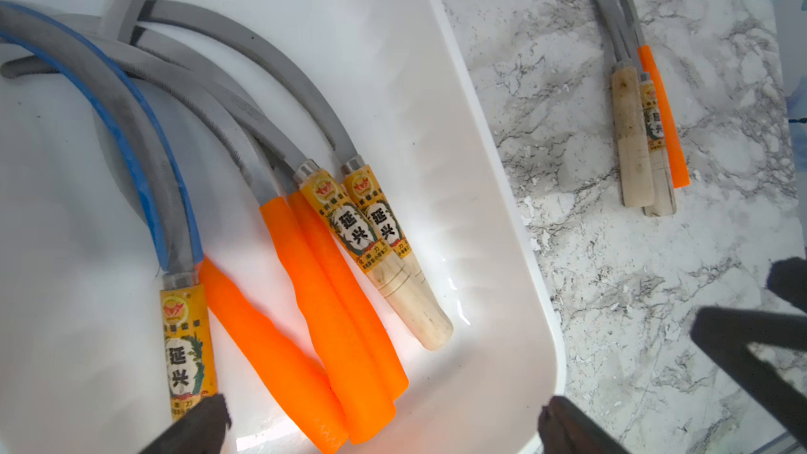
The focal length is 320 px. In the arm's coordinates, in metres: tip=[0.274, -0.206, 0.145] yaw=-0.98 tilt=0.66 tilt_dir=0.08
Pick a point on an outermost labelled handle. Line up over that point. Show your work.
Outermost labelled handle: pixel (648, 64)
Where the gripper would land: (316, 334)
Error right in the image ≈ 0.343 m
Error up in the image ≈ 0.229 m
Image right, in the arm's axes = (cos(yaw), sin(yaw)) = (cos(-0.98), sin(-0.98)) = (0.557, -0.830)
Image up, in the arm's axes = (-sin(yaw), cos(yaw)) = (0.830, 0.557)
Move = error right * image right + error up * image up = 0.343 * (0.557, -0.830) + 0.229 * (0.830, 0.557) = (0.381, -0.157) m
Goal = tip + move = (0.274, -0.206) + (0.381, -0.157) = (0.655, -0.363) m
Distance to move = sqrt(0.381^2 + (-0.157)^2) = 0.412 m
Lined up before moving (within 0.02 m)? 0.412 >= 0.02, so no
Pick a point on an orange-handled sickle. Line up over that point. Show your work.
Orange-handled sickle: pixel (295, 381)
Where the gripper would land: (316, 334)
Error right in the image ≈ -0.012 m
Error up in the image ≈ -0.025 m
Image right, in the arm's axes = (cos(yaw), sin(yaw)) = (cos(-0.98), sin(-0.98)) = (0.557, -0.830)
Image up, in the arm's axes = (-sin(yaw), cos(yaw)) = (0.830, 0.557)
Move = error right * image right + error up * image up = -0.012 * (0.557, -0.830) + (-0.025) * (0.830, 0.557) = (-0.027, -0.004) m
Goal = tip + move = (0.274, -0.206) + (-0.027, -0.004) = (0.247, -0.210) m
Distance to move = sqrt((-0.027)^2 + (-0.004)^2) = 0.027 m
Lined up before moving (within 0.02 m)? 0.027 >= 0.02, so no
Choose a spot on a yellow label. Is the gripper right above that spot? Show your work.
Yellow label: pixel (187, 351)
Where the gripper would land: (316, 334)
Error right in the image ≈ -0.068 m
Error up in the image ≈ -0.003 m
Image right, in the arm's axes = (cos(yaw), sin(yaw)) = (cos(-0.98), sin(-0.98)) = (0.557, -0.830)
Image up, in the arm's axes = (-sin(yaw), cos(yaw)) = (0.830, 0.557)
Move = error right * image right + error up * image up = -0.068 * (0.557, -0.830) + (-0.003) * (0.830, 0.557) = (-0.040, 0.055) m
Goal = tip + move = (0.274, -0.206) + (-0.040, 0.055) = (0.234, -0.151) m
Distance to move = sqrt((-0.040)^2 + 0.055^2) = 0.068 m
Lined up (within 0.02 m)? 0.068 >= 0.02, so no
